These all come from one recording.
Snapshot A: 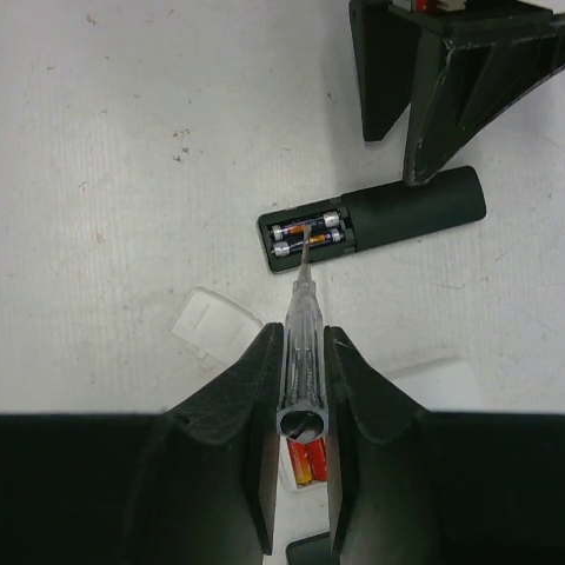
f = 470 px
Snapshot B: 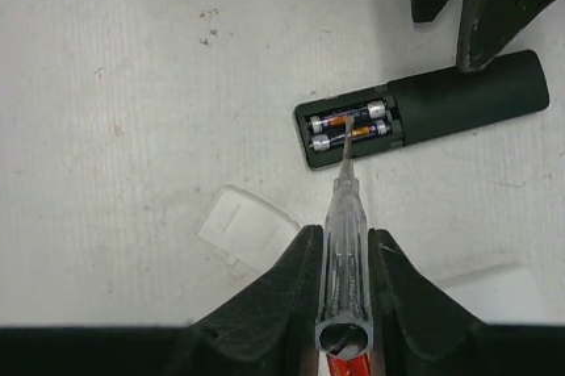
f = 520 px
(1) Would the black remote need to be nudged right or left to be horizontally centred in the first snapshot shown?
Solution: left
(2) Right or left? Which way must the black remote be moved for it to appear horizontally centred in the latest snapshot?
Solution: left
